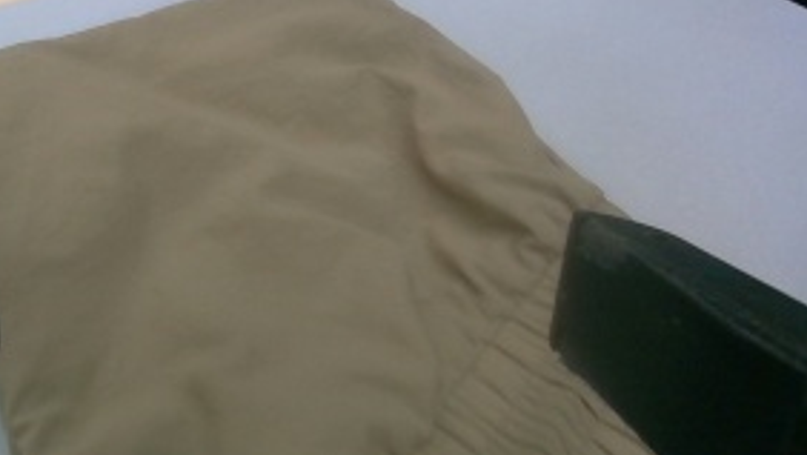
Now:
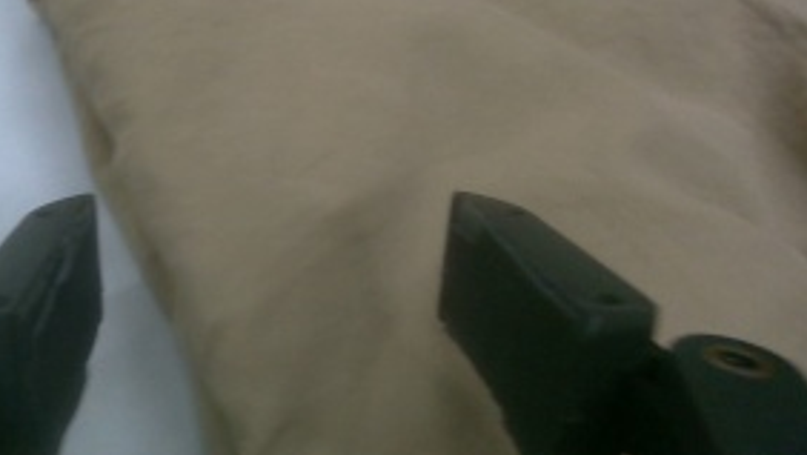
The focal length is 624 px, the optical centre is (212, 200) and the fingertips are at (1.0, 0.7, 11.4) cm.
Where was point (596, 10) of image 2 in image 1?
[277, 98]
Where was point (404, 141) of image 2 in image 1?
[123, 207]
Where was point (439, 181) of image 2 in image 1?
[146, 228]
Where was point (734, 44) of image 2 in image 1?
[377, 104]
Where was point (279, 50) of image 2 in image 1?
[39, 164]
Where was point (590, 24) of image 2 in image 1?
[273, 108]
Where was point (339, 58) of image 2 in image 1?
[80, 163]
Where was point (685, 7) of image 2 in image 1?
[339, 86]
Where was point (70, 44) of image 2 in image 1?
out of view
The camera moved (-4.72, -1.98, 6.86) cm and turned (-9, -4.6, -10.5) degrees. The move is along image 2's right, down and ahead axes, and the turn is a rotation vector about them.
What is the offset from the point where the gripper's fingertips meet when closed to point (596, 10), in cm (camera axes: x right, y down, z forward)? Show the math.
In image 1: (277, 98)
Lens distortion: small
With the camera's turn undone = (277, 98) rotated by (9, 4.6, 10.5) degrees = (359, 12)
Parallax in x = 359 - 596 = -237 px
Pixels from centre = 359 - 212 = 147 px
Depth = (focal length * move right - pixels from centre * move ahead) / parallax = (624 * (-4.72) - 147 * 6.86) / (-237) = (-2945.28 - 1008.42) / (-237) = -3953.7 / (-237) = 16.7 cm
Right of the camera ~ 10.4 cm
Down from the camera ~ -5.2 cm
Offset = (right, down, depth) - fingertips = (10.4, -5.2, 16.7) - (1.0, 0.7, 11.4) = (9.4, -5.9, 5.3) cm
Between the fingers? no
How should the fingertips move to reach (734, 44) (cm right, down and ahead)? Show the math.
In image 1: (377, 104)
Lens distortion: small
With the camera's turn undone = (377, 104) rotated by (9, 4.6, 10.5) degrees = (464, 36)
Parallax in x = 464 - 734 = -270 px
Pixels from centre = 464 - 212 = 252 px
Depth = (focal length * move right - pixels from centre * move ahead) / parallax = (624 * (-4.72) - 252 * 6.86) / (-270) = (-2945.28 - 1728.72) / (-270) = -4674 / (-270) = 17.3 cm
Right of the camera = (x - centre x) * depth / focal length = (734 - 212) * 17.3 / 624 = 14.5 cm
Down from the camera = (y - centre y) * depth / focal length = (44 - 200) * 17.3 / 624 = -4.3 cm
Offset = (right, down, depth) - fingertips = (14.5, -4.3, 17.3) - (1.0, 0.7, 11.4) = (13.5, -5.0, 5.9) cm
Between the fingers? no
